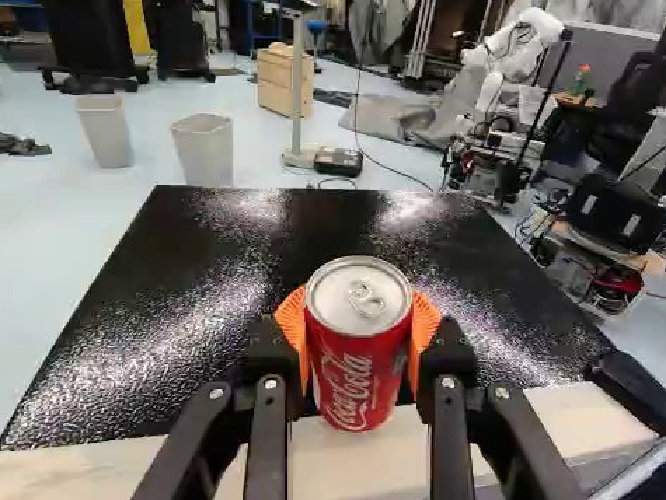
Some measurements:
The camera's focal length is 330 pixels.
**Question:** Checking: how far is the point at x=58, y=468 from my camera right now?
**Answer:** Depth: 21cm.

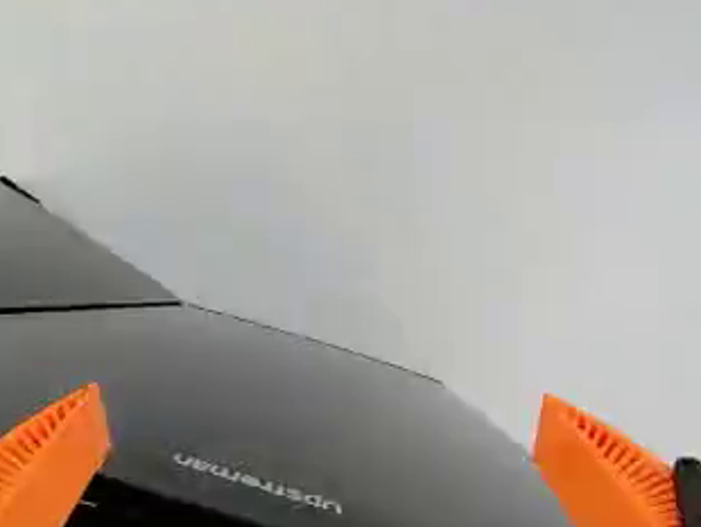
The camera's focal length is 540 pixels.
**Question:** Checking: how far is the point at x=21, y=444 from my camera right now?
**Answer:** Depth: 14cm.

